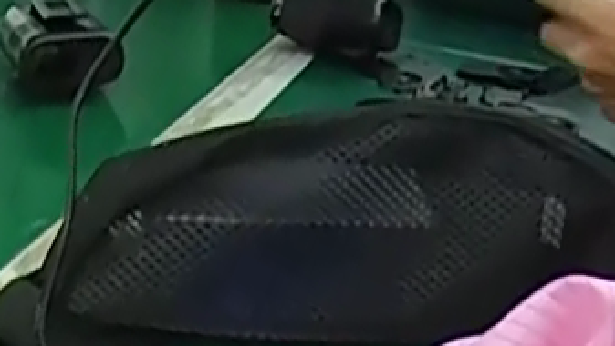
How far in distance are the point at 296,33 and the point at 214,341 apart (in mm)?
364

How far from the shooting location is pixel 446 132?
1.455 ft

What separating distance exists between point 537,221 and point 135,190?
0.565 feet

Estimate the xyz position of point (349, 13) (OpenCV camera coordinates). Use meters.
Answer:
(0.030, -0.113, 0.745)

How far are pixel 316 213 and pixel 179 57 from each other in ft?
1.858

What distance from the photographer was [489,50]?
0.792 metres

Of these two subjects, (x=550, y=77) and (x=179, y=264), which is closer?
(x=179, y=264)

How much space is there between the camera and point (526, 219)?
45.5 cm

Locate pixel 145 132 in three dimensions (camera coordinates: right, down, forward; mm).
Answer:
(-166, -42, 1078)

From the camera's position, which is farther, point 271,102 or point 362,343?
point 271,102

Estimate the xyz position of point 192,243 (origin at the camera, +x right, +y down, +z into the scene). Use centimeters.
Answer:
(-4.7, 2.9, 43.6)

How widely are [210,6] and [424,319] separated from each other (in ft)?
1.701

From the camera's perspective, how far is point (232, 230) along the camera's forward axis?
0.439m

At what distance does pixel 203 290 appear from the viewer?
1.447ft

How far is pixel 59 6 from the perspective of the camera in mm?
692

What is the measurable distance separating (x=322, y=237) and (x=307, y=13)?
0.336 metres

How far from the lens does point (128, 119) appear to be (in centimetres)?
107.9

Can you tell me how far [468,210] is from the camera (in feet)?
1.488

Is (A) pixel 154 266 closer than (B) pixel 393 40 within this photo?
Yes

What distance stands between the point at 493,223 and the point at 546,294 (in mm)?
178

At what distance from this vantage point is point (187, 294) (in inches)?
17.32
